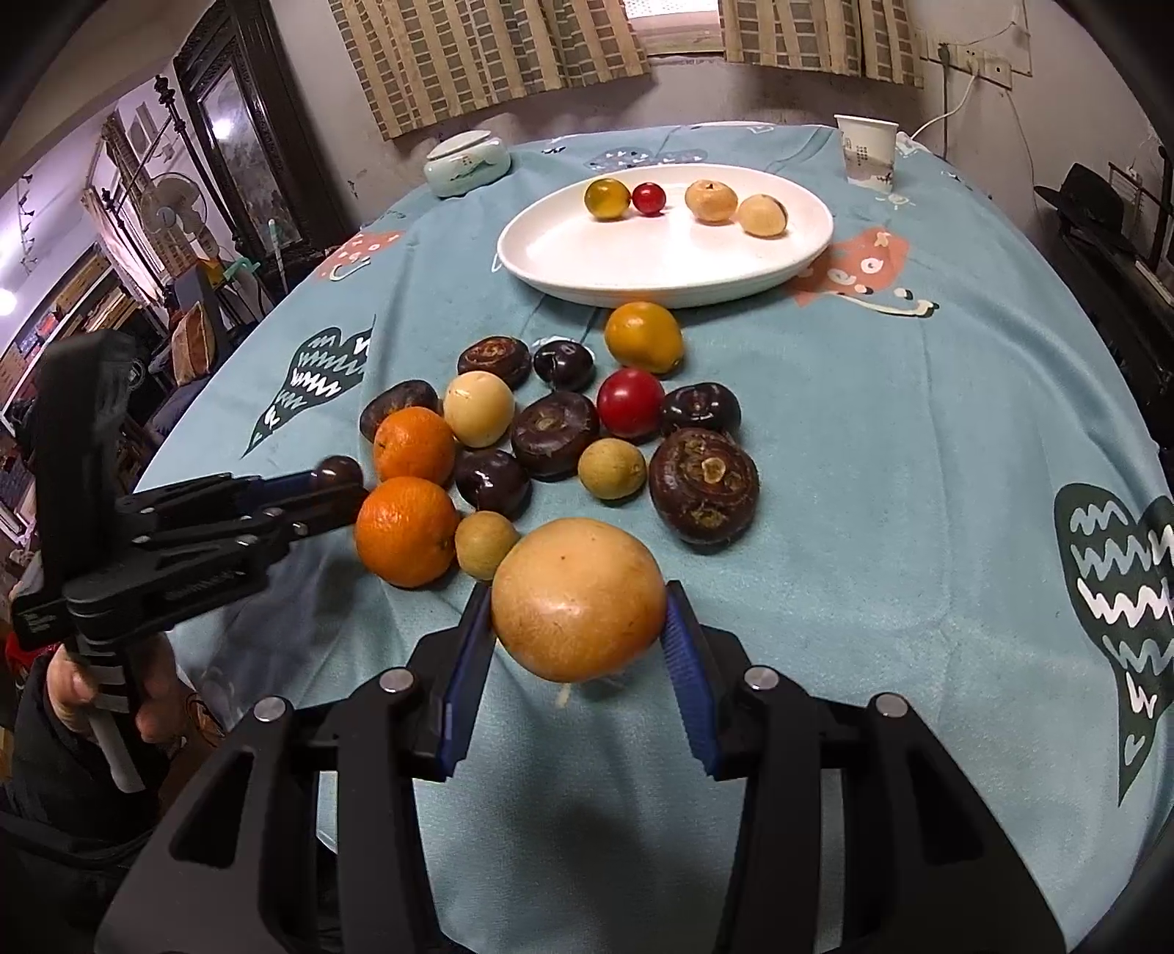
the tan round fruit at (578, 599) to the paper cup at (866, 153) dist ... 19.7 inches
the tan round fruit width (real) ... 1.7 inches
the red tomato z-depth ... 7.6 inches
